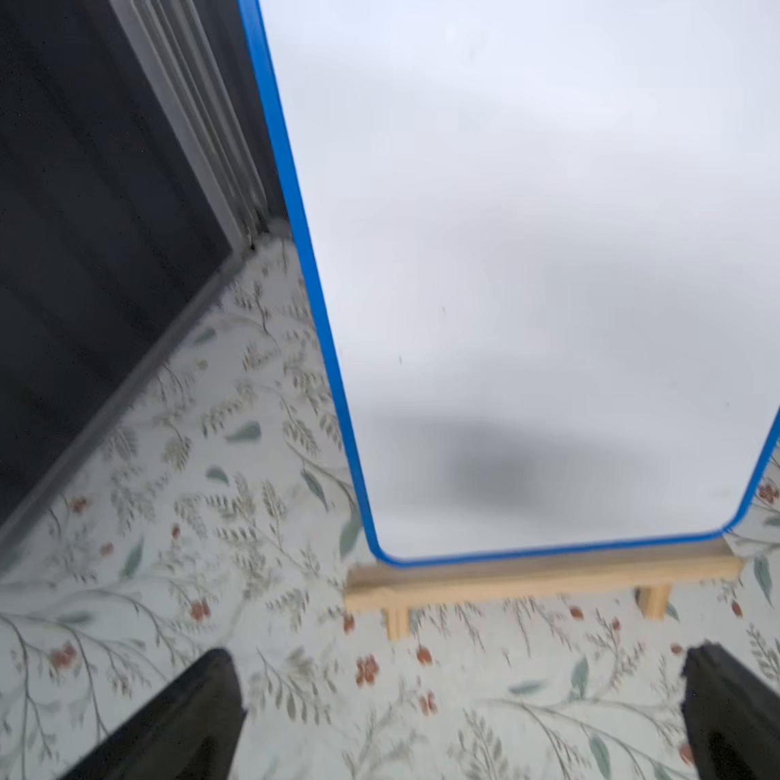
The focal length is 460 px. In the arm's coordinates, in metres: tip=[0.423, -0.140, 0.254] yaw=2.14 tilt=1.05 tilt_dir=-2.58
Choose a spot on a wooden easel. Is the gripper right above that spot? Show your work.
Wooden easel: at (387, 588)
Spot straight below the gripper: (452, 713)
Offset right in the picture: about -0.037 m
Offset up in the picture: about 0.053 m
Picture right, in the arm's axes = (cos(yaw), sin(yaw)) = (cos(2.14), sin(2.14)) = (-0.539, 0.842)
Picture up, in the arm's axes = (-sin(yaw), cos(yaw)) = (-0.842, -0.539)
Move = offset right * picture right + offset up * picture up = -0.037 * (-0.539, 0.842) + 0.053 * (-0.842, -0.539) = (-0.025, -0.060) m
Goal = tip + move = (0.423, -0.140) + (-0.025, -0.060) = (0.398, -0.200) m
Distance to move = sqrt((-0.025)^2 + (-0.060)^2) = 0.065 m
Lined up (within 0.02 m)? 0.065 >= 0.02, so no
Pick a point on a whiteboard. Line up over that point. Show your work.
Whiteboard: at (579, 186)
Spot straight below the gripper: (452, 713)
Offset right in the picture: about 0.044 m
Offset up in the picture: about 0.141 m
Picture right, in the arm's axes = (cos(yaw), sin(yaw)) = (cos(2.14), sin(2.14)) = (-0.539, 0.842)
Picture up, in the arm's axes = (-sin(yaw), cos(yaw)) = (-0.842, -0.539)
Move = offset right * picture right + offset up * picture up = 0.044 * (-0.539, 0.842) + 0.141 * (-0.842, -0.539) = (-0.142, -0.039) m
Goal = tip + move = (0.423, -0.140) + (-0.142, -0.039) = (0.281, -0.179) m
Distance to move = sqrt((-0.142)^2 + (-0.039)^2) = 0.147 m
Lined up already (within 0.02 m)? 0.147 >= 0.02, so no
